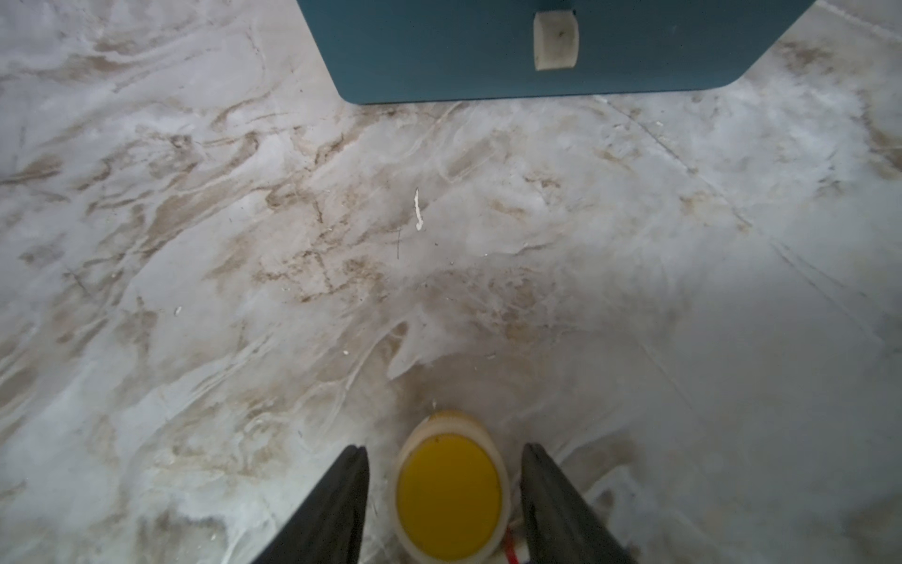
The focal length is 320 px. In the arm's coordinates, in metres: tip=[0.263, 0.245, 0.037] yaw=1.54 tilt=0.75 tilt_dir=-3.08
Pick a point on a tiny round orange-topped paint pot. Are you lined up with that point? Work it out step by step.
Tiny round orange-topped paint pot: at (449, 493)
Going straight down, the gripper lands at: (446, 460)
Error right in the picture ≈ 0.001 m
Error up in the picture ≈ -0.008 m
Picture right, in the arm's axes = (cos(yaw), sin(yaw)) = (cos(1.54), sin(1.54)) = (0.031, 1.000)
Picture up, in the arm's axes = (-sin(yaw), cos(yaw)) = (-1.000, 0.031)
Move = error right * picture right + error up * picture up = 0.001 * (0.031, 1.000) + (-0.008) * (-1.000, 0.031) = (0.008, 0.001) m
Target = tip + move = (0.263, 0.245) + (0.008, 0.001) = (0.271, 0.246) m
Distance to move = sqrt(0.008^2 + 0.001^2) = 0.008 m
Lined up (within 0.02 m)? 0.008 < 0.02, so yes
